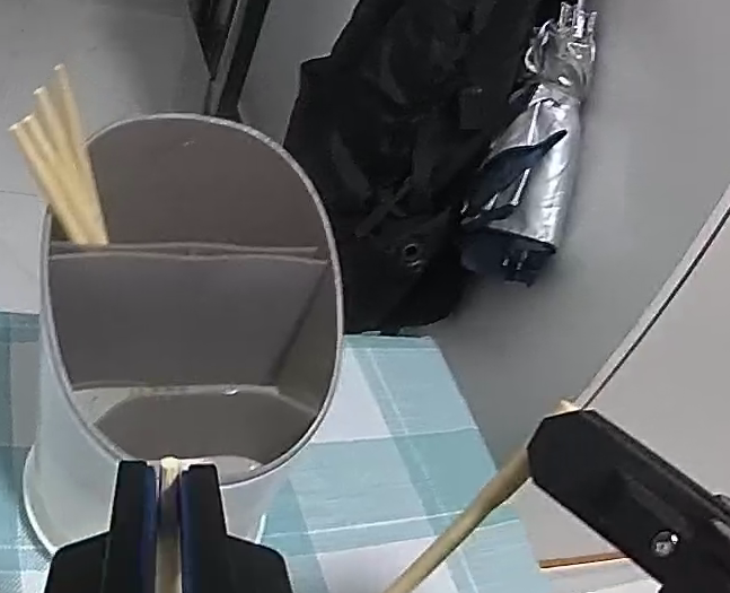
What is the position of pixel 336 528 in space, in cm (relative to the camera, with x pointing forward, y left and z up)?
(35.7, 1.1, -12.2)

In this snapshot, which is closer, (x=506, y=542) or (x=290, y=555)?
(x=290, y=555)

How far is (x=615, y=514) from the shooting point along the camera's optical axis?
13.1 centimetres

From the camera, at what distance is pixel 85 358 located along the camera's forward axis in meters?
0.25

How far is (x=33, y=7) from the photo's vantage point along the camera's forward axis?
1824mm

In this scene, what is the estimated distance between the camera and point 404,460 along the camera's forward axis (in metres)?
0.41

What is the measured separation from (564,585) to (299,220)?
32.80 inches

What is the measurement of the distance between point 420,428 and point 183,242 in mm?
227

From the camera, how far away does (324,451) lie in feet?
1.30

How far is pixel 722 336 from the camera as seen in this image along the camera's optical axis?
1.746ft

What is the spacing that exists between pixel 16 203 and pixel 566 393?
3.196 feet

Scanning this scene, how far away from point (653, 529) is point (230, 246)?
7.12 inches

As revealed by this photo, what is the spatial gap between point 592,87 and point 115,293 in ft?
1.50

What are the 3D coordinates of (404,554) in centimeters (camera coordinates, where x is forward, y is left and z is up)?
(36.1, -2.7, -13.7)

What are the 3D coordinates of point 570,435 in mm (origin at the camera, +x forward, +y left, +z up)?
(145, -46, -29)

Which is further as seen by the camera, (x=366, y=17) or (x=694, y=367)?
(x=366, y=17)

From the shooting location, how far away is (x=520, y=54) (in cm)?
52.8

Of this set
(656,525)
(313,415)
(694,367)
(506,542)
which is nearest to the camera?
(656,525)

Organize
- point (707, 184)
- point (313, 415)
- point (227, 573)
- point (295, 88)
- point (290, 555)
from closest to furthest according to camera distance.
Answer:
point (227, 573)
point (313, 415)
point (290, 555)
point (707, 184)
point (295, 88)

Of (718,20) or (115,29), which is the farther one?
(115,29)

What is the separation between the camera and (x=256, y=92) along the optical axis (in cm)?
139.4

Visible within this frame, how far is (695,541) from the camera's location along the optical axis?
0.379 feet

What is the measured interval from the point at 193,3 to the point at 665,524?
245.5cm
